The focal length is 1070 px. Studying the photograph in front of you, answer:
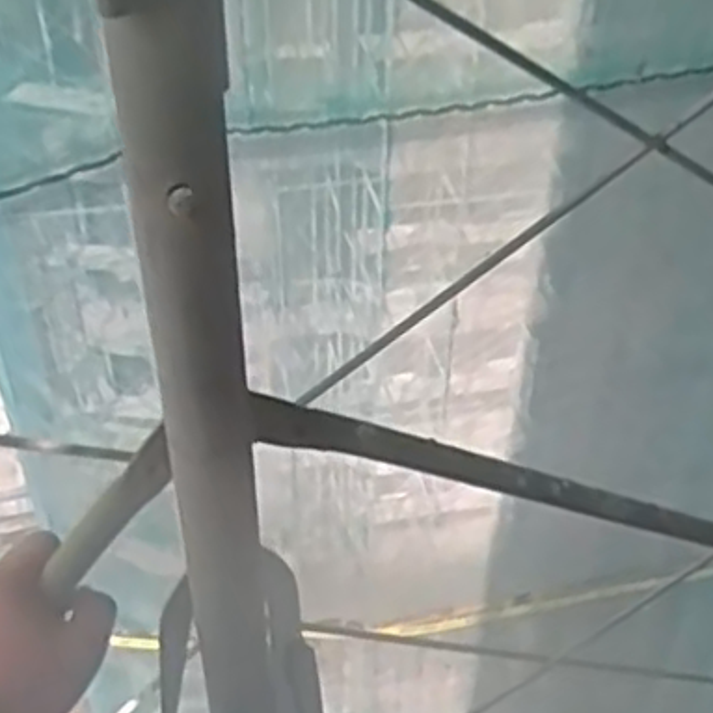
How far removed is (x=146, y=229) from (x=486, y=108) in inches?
65.23

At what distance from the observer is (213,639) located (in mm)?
661

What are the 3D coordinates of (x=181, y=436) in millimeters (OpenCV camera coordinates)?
(-89, 41, 546)

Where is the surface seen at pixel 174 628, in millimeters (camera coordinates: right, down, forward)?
(-109, 162, 635)

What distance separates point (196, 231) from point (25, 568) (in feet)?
0.884

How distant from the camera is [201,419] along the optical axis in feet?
1.810

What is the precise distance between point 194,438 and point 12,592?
160 millimetres

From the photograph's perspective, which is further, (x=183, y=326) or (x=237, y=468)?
(x=237, y=468)

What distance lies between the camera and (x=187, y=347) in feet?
1.666

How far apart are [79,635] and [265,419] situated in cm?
16.7

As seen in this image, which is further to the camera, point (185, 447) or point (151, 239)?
point (185, 447)

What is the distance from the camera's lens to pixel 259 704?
68.7cm

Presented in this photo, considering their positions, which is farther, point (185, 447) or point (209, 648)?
point (209, 648)

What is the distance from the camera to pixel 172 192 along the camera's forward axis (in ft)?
1.395

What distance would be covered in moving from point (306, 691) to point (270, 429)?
0.205m

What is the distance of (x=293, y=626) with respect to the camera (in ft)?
2.239

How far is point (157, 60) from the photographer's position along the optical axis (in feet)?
1.296

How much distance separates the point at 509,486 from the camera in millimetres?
707

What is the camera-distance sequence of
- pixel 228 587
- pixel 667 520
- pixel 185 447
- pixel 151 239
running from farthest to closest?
pixel 667 520, pixel 228 587, pixel 185 447, pixel 151 239

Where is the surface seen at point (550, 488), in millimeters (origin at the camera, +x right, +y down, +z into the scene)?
(137, 93, 746)

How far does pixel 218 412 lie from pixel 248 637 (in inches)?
7.26

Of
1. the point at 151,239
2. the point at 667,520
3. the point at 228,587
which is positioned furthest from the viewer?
the point at 667,520

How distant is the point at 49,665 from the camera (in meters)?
0.594
